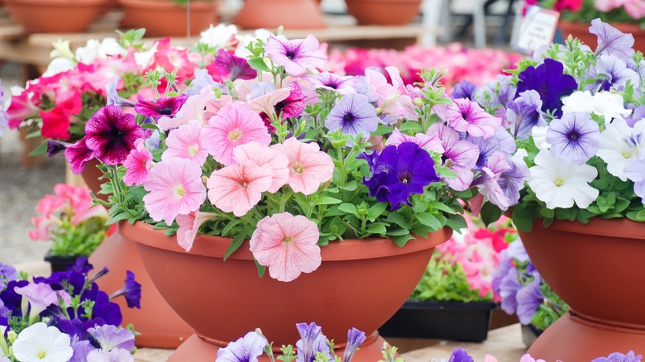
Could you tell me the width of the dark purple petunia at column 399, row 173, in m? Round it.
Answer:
0.08 m or so.
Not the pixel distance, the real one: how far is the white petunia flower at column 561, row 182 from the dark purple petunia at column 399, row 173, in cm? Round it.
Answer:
roughly 22 cm
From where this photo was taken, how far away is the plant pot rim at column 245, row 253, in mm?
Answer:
It's roughly 1404 mm from the lens.
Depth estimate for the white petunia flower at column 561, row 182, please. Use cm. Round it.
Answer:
149 cm, roughly.
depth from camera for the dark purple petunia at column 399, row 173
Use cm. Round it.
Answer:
Looks like 138 cm.
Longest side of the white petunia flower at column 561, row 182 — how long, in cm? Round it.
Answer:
It's about 8 cm long.
